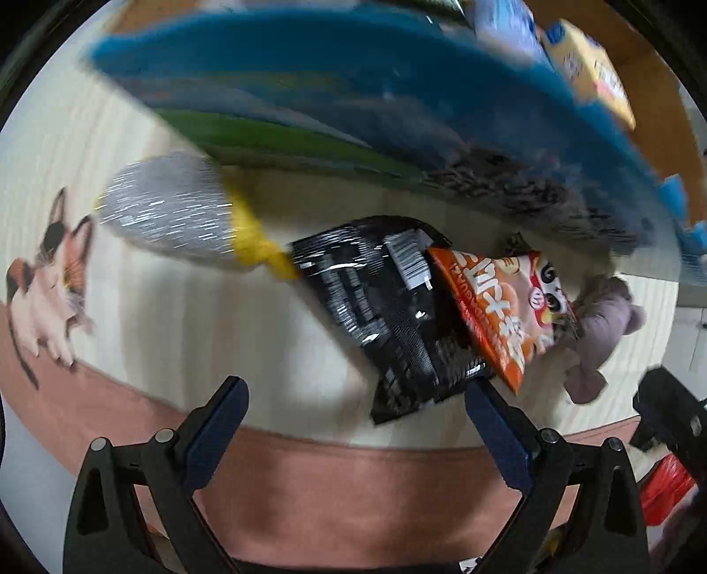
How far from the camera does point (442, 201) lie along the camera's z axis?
140 millimetres

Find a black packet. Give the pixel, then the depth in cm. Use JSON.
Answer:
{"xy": [389, 309], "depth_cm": 13.2}

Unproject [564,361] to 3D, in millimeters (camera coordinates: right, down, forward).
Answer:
(171, 50, 168)

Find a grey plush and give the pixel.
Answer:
(606, 327)

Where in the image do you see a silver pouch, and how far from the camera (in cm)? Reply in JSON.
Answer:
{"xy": [172, 212], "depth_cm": 11.0}

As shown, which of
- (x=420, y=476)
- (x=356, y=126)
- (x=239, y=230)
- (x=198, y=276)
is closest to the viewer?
(x=356, y=126)

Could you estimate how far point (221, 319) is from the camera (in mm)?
144

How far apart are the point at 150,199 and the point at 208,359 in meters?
0.102

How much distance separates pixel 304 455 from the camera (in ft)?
0.525

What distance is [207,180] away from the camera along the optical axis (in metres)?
0.110

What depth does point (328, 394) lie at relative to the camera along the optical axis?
154 mm

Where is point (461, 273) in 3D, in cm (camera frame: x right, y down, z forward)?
(5.0, -1.2, 11.9)

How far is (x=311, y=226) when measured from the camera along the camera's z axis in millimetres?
139

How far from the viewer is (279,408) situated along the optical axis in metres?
0.154

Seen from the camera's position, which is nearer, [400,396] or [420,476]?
[400,396]

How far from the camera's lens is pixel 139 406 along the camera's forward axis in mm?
154

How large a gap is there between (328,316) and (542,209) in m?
0.128

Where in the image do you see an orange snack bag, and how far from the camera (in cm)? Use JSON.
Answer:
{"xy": [499, 305], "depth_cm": 11.8}

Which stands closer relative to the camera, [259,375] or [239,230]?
[239,230]

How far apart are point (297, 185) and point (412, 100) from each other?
9.3 cm

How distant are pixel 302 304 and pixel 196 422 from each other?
0.087m
